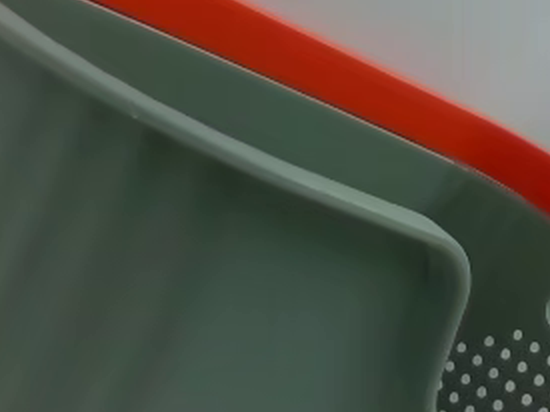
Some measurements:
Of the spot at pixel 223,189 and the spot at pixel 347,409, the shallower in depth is the spot at pixel 223,189.
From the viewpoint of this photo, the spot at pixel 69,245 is 18.7 centimeters away.
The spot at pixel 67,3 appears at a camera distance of 41.5 centimeters.
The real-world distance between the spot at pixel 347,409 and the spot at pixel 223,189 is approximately 5.6 centimeters.
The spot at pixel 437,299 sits 20.9 centimeters from the camera.
